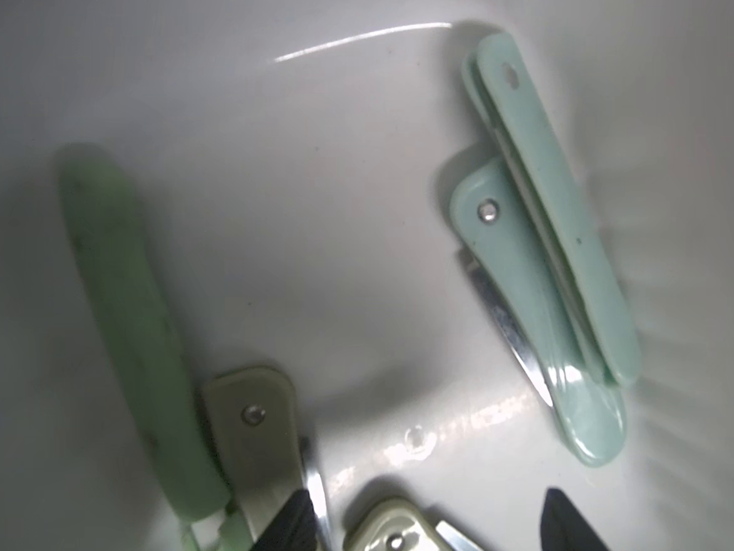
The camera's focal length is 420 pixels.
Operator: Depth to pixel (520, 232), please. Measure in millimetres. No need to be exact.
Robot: about 117 mm
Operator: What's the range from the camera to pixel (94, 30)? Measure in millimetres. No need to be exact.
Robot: about 109 mm
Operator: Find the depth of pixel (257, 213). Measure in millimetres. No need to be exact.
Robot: about 118 mm
